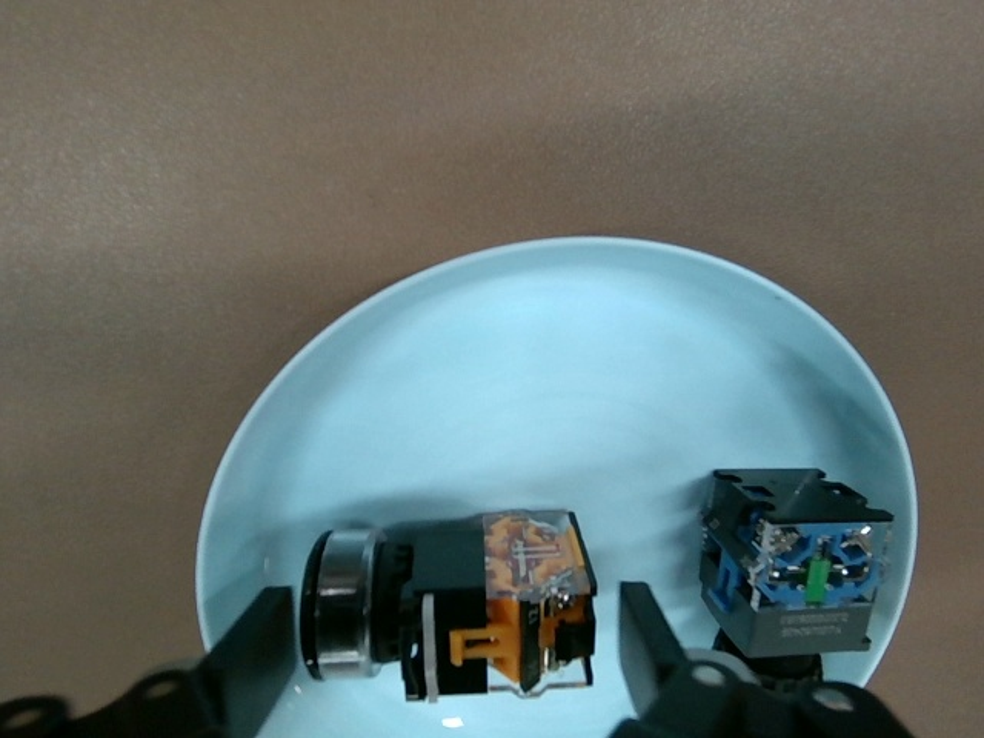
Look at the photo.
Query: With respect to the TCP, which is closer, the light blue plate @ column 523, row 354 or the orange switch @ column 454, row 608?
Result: the orange switch
